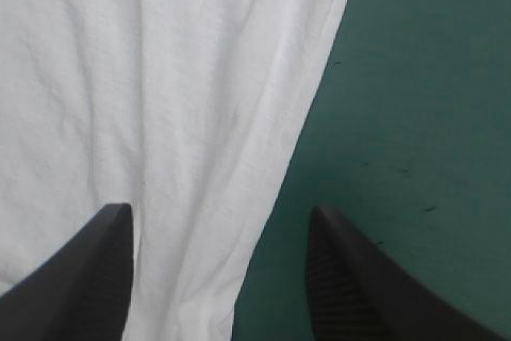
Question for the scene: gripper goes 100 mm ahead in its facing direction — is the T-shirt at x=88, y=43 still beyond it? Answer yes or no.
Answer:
Yes.
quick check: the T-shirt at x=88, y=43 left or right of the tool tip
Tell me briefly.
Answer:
The T-shirt at x=88, y=43 lies to the gripper's left.
